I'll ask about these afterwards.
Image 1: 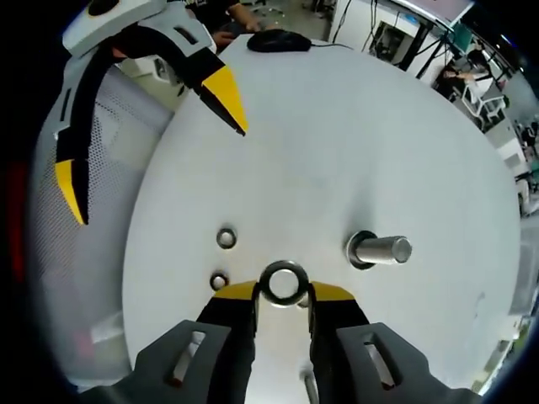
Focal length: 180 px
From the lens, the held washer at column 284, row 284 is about 14.3 centimetres away.
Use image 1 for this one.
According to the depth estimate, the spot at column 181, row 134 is 18.2 centimetres from the camera.
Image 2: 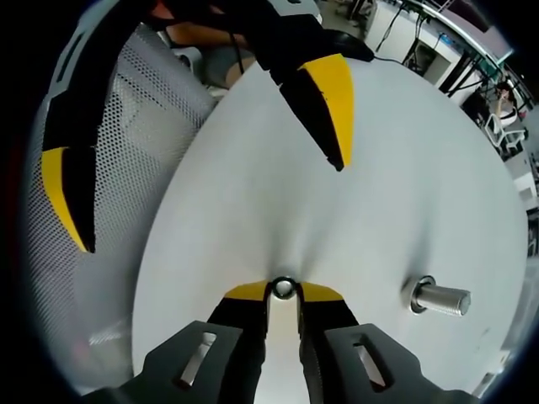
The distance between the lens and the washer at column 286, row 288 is 11.7 centimetres.
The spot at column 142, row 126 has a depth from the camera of 11.9 centimetres.
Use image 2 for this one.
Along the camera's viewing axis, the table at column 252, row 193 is 13.9 centimetres out.
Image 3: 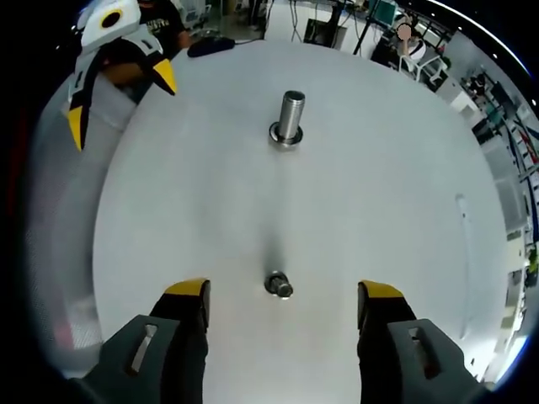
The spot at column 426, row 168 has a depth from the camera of 21.3 centimetres.
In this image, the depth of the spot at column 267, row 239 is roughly 15.5 centimetres.
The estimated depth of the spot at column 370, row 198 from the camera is 17.9 centimetres.
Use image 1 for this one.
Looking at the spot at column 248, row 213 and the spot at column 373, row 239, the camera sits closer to the spot at column 373, row 239.
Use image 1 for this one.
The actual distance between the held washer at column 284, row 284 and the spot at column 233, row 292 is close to 6.9 centimetres.
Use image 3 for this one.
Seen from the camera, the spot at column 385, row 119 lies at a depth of 23.6 centimetres.
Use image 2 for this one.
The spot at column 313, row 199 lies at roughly 13.7 centimetres from the camera.
